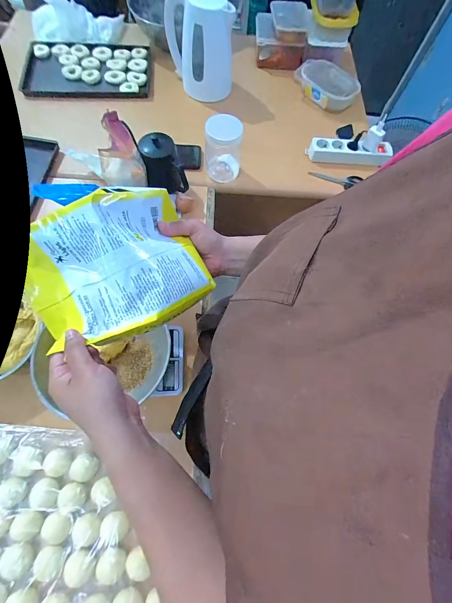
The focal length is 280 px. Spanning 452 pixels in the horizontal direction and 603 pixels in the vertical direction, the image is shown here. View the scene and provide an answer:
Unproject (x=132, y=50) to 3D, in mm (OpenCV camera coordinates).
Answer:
(-314, -846, 966)

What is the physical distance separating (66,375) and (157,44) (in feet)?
3.796

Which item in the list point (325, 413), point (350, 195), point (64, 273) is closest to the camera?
point (325, 413)

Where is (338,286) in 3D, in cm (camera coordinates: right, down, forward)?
(7.9, -1.0, 19.6)

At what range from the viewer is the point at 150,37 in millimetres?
930

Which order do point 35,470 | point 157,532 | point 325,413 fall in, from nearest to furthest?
point 325,413 → point 157,532 → point 35,470

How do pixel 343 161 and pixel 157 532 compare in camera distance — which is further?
pixel 343 161

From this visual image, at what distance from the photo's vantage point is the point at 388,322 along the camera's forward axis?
16.3 cm

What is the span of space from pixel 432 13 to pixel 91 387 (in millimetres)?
2462

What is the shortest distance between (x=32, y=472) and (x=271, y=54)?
4.181 ft

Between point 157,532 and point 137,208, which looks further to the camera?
point 137,208

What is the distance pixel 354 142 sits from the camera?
2.609 ft

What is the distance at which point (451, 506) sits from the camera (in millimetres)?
116

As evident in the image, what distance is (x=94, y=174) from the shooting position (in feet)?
2.462

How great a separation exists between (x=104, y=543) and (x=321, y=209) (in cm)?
58.4

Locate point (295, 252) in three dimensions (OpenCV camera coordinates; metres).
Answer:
(0.058, -0.041, 0.233)

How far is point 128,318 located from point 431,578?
30.7cm

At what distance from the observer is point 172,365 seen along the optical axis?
22.46 inches

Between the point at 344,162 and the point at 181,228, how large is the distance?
26.06 inches

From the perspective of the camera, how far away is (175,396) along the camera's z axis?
0.550m

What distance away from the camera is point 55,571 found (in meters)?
0.441

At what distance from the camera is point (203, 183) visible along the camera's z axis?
76.1 centimetres

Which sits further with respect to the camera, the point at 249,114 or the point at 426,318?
the point at 249,114
